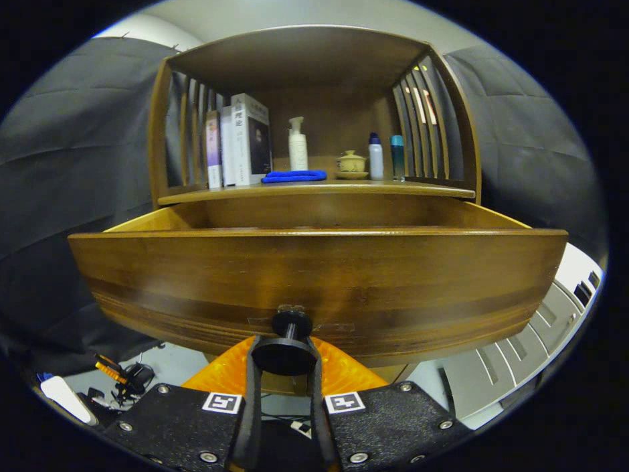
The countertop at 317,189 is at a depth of 11.5 inches.
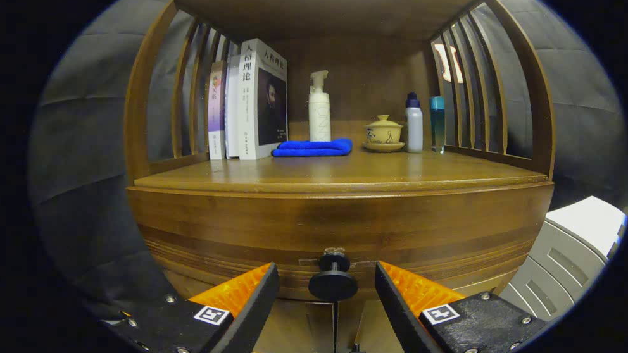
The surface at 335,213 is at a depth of 6.4 inches.
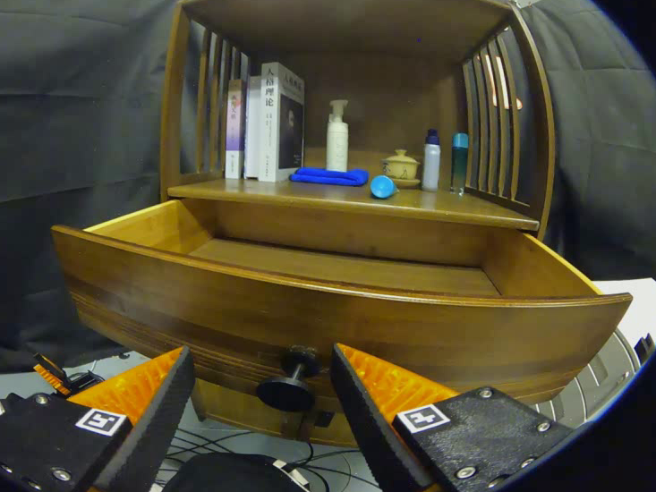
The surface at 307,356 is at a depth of 6.2 inches.
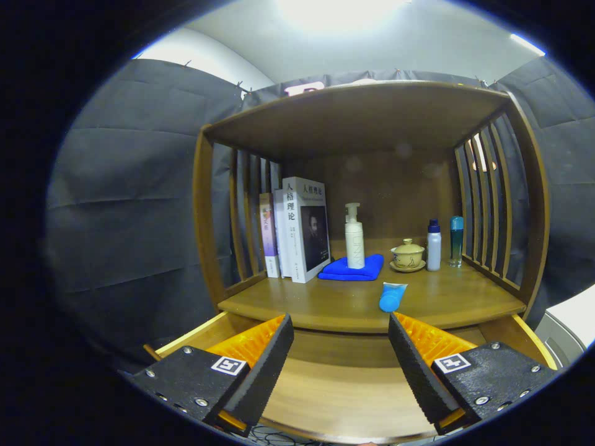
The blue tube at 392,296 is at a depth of 10.0 inches.
